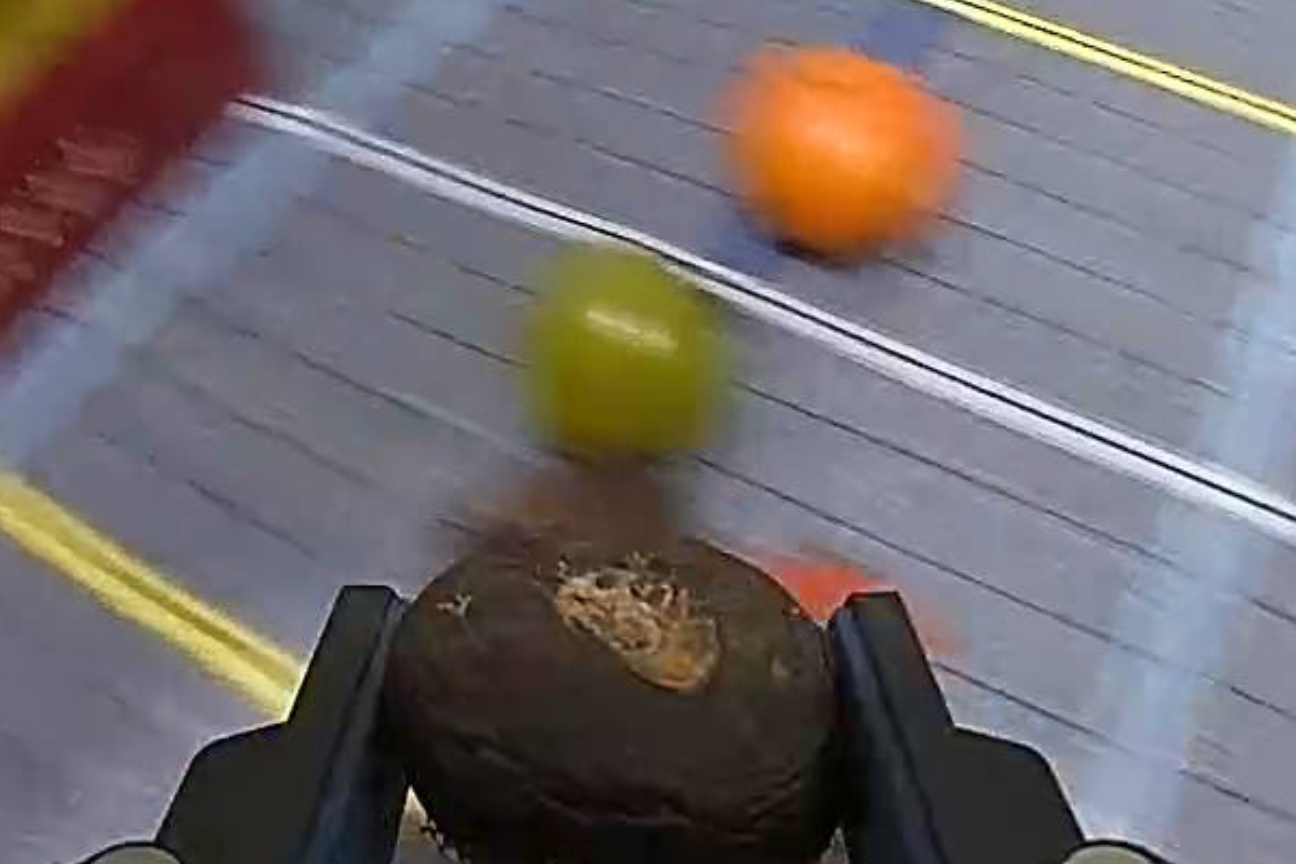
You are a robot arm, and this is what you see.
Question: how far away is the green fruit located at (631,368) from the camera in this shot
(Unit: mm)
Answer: 204 mm

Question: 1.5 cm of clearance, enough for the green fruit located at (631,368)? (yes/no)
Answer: No

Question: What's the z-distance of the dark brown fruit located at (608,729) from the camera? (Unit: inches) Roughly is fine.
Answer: 4 in

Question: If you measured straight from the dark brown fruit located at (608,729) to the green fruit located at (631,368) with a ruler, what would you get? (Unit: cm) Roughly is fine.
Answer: 11 cm

